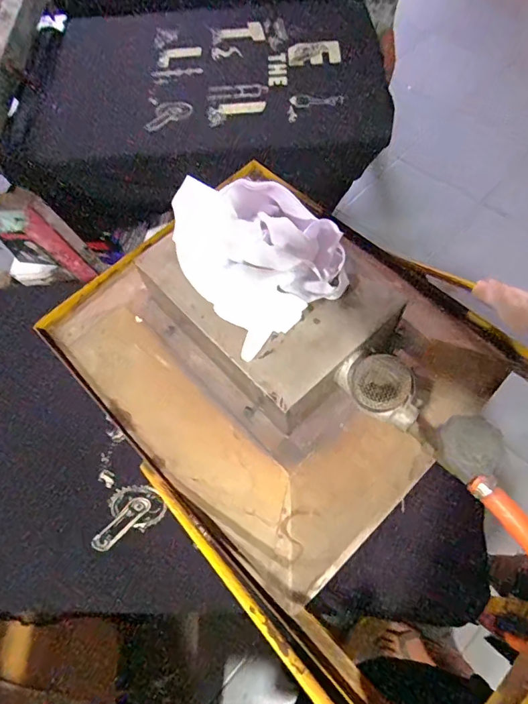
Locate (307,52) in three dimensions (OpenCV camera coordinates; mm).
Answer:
(77, -532, 802)

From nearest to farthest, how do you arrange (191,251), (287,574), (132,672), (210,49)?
(191,251)
(287,574)
(132,672)
(210,49)

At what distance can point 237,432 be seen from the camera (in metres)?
0.427

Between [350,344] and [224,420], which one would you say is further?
[224,420]

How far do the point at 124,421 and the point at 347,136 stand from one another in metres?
0.580

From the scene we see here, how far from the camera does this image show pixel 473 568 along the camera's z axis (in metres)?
0.476

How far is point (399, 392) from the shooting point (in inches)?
14.42

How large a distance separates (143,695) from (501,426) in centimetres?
46.2

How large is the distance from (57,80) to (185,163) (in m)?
0.263

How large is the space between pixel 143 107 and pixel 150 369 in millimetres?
556

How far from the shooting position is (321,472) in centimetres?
41.1

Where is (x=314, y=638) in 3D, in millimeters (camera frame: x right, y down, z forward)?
(45, 255, 402)

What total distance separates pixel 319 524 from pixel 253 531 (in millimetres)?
62

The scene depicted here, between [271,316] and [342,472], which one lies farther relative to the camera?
[342,472]

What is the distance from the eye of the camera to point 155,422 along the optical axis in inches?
18.55

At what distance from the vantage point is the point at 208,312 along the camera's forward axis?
386 millimetres

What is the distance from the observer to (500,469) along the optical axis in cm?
50.2

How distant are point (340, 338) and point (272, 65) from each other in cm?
64.6

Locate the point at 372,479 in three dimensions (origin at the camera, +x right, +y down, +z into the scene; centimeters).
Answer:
(10.2, 12.0, 42.5)

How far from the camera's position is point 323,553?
1.350 feet

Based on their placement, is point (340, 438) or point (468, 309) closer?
point (340, 438)

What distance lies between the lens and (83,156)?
843 millimetres

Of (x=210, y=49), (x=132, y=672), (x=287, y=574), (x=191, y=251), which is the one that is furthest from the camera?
(x=210, y=49)
